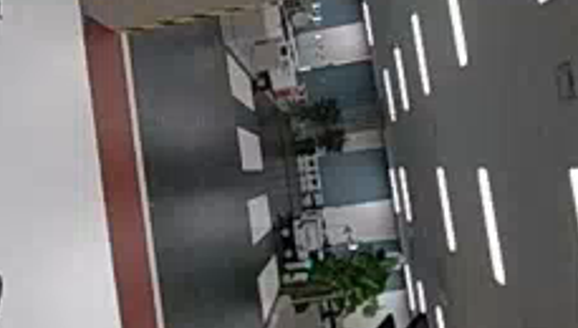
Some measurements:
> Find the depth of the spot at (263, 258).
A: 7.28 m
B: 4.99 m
A
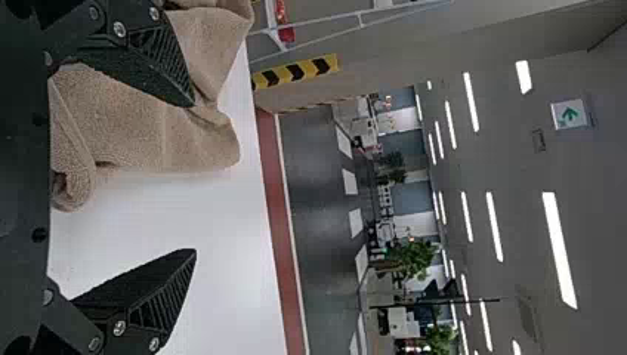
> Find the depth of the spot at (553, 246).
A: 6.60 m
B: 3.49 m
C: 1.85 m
B
